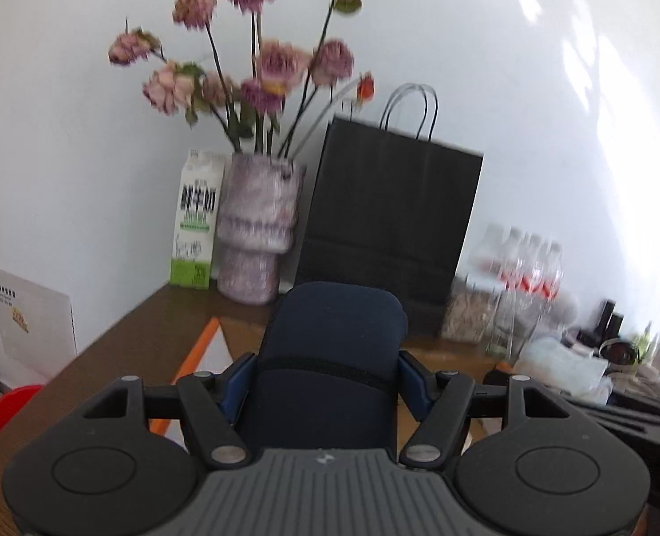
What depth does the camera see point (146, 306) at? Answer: Roughly 0.438 meters.
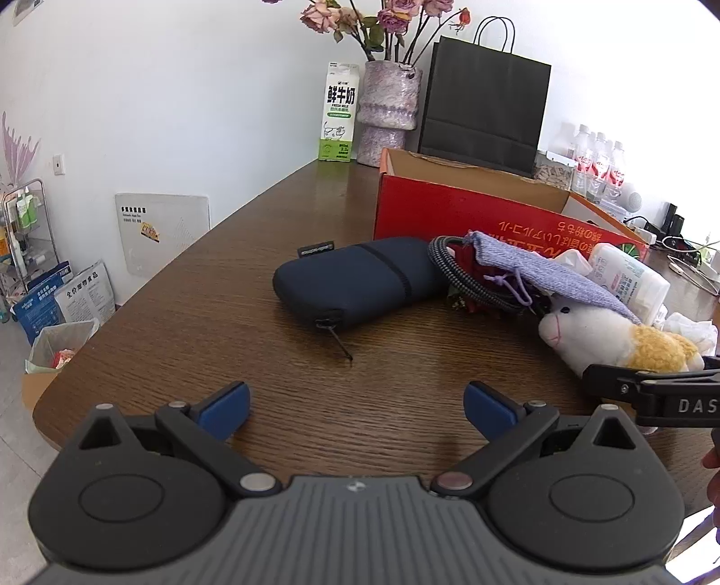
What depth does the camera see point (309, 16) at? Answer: Roughly 0.432 meters.
